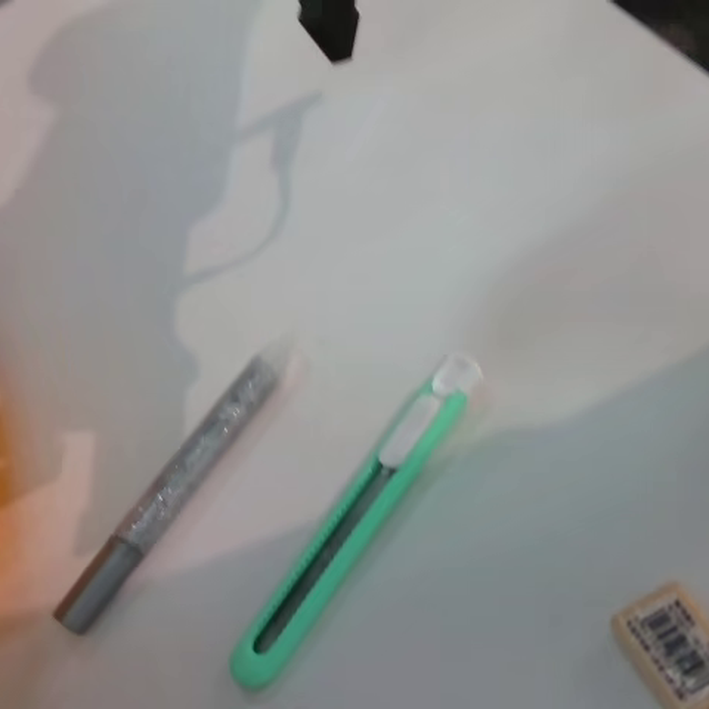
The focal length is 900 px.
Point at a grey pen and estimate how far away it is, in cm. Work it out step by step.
Pixel: (189, 466)
Opposite edges: (65, 625), (287, 343)
Size in pixels = √((287 - 65)² + (625 - 343)²) = 359 px
Actual size ≈ 12.5 cm
Distance = focal length × actual size / size in pixels = 900 × 12.5 / 359 = 31.3 cm
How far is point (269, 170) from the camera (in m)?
0.398
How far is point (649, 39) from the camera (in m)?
0.377
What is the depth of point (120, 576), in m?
0.300
